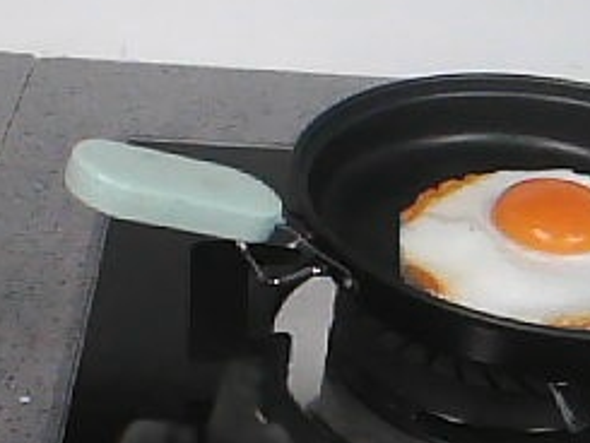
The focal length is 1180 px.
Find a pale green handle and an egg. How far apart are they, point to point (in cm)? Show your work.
Pale green handle: at (133, 181), depth: about 31.9 cm
Egg: at (545, 246), depth: about 37.7 cm
Offset in the image plane: about 12.8 cm
Depth offset = 37.7 - 31.9 = 5.8 cm
Straight-line distance = sqrt(offset in the image plane^2 + depth offset^2) = sqrt(12.8^2 + 5.8^2) = 14.1 cm
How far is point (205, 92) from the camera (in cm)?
64.0
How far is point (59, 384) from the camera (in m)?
0.430
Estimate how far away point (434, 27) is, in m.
0.652
